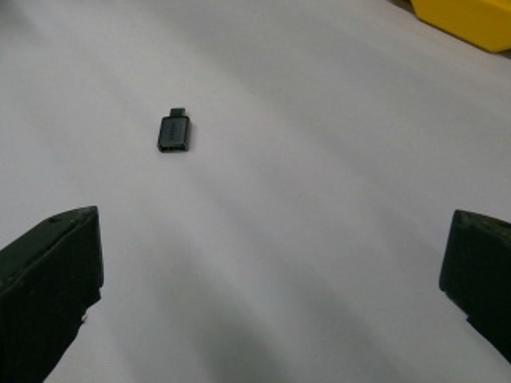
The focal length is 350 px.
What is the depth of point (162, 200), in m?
0.160
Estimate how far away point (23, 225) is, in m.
0.157
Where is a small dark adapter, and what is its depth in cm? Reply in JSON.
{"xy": [173, 133], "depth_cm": 17.1}
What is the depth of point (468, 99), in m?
0.179
